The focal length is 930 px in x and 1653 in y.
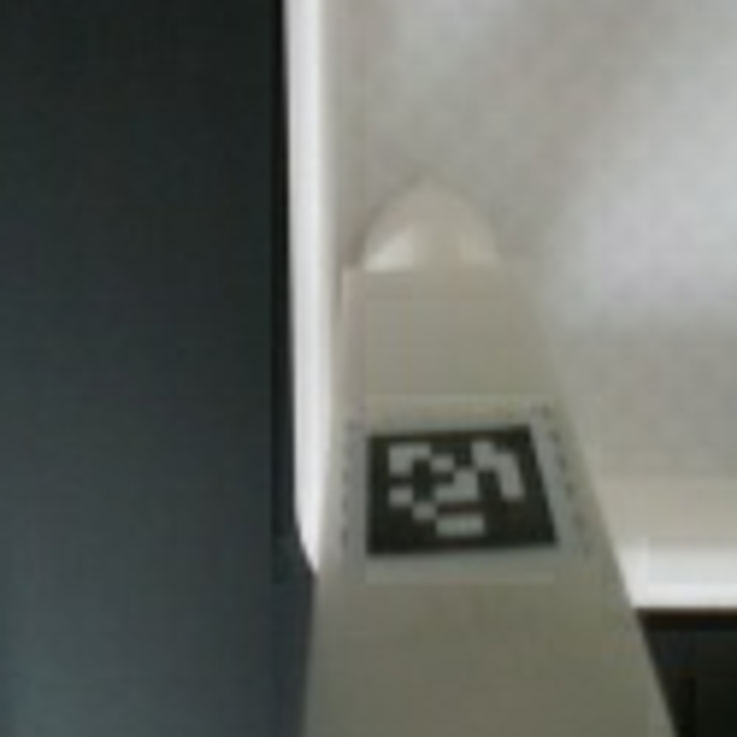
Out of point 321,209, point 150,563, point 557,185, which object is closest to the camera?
point 321,209

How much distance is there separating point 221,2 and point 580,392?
0.088 m

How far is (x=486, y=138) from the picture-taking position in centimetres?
19.2

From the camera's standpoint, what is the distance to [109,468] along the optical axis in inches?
8.28

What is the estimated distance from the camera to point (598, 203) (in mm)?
193

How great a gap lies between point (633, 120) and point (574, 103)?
0.041 feet

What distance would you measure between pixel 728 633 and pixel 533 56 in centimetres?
8.7

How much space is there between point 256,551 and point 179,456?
0.021 metres

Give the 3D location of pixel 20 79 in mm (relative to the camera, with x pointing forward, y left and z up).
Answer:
(198, 72, 34)

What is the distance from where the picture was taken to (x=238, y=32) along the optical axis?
0.637 ft

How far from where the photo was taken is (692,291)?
0.194m

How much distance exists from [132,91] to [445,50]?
0.214 feet

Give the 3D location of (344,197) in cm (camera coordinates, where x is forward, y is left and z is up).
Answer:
(19.6, 0.5, 2.0)

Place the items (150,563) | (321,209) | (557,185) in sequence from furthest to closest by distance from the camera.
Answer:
(150,563) → (557,185) → (321,209)

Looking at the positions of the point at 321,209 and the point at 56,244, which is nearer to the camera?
the point at 321,209

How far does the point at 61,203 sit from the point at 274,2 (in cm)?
5.1

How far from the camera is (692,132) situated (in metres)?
0.190

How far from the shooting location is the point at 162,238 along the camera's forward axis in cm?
20.2

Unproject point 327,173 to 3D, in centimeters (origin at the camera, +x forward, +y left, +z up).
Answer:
(18.0, 0.8, 2.1)

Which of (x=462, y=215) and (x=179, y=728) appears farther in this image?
(x=179, y=728)

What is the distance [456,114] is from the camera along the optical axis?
192 millimetres

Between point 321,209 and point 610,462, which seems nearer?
point 321,209

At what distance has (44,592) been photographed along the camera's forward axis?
0.707 feet
